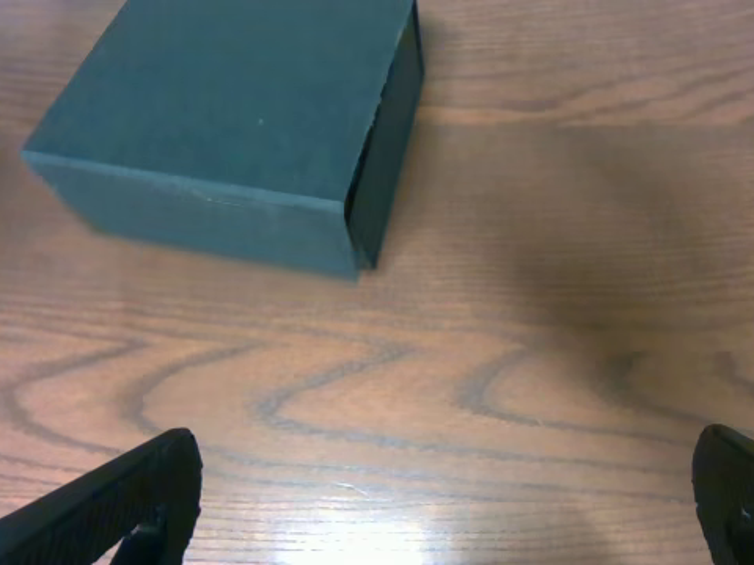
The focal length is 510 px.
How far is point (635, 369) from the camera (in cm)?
34.0
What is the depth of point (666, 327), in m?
0.35
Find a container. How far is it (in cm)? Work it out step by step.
Position in the image: (225, 126)
Edge pixels: (69, 82), (407, 144)
Span in pixels = √((407 − 69)² + (144 − 82)²) = 344 px
Physical span ≈ 22.3 cm
Distance from the camera = focal length × physical span / span in pixels = 510 × 22.3 / 344 = 33.1 cm
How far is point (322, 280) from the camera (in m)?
0.37
